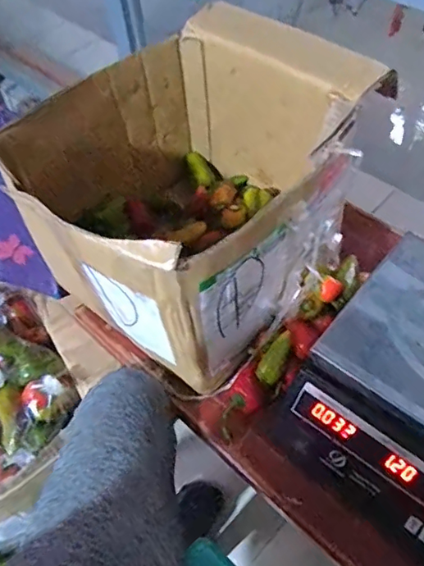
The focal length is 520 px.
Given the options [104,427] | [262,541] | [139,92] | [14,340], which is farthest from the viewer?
[262,541]

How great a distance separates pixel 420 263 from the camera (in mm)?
636

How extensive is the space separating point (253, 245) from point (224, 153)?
0.418 metres

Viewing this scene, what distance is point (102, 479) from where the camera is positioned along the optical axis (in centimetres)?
55.2

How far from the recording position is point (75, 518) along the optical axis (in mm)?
530

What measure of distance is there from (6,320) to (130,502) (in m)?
0.420

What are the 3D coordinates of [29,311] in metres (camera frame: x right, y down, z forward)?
(-0.306, 0.047, 0.895)

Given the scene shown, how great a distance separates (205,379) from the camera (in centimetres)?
67.2

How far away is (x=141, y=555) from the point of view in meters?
0.522

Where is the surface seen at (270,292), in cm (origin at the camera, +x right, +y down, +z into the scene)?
(7.2, 1.1, 64.4)

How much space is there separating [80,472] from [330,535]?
325 mm

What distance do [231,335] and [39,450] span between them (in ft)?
1.194

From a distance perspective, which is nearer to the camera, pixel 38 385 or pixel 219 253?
pixel 219 253

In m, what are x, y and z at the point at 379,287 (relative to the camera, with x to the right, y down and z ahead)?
(0.204, 0.005, 0.630)

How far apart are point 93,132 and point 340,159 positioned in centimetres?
34.7

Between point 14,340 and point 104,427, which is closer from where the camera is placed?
point 104,427

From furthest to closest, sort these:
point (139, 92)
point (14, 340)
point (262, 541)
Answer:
point (262, 541)
point (14, 340)
point (139, 92)

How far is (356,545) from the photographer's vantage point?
65.6 centimetres

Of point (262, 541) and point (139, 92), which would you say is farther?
point (262, 541)

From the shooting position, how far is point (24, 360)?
2.632 feet

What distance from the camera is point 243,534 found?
0.973m

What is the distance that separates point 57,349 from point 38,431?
12.3 cm

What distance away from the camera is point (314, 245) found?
2.124 ft
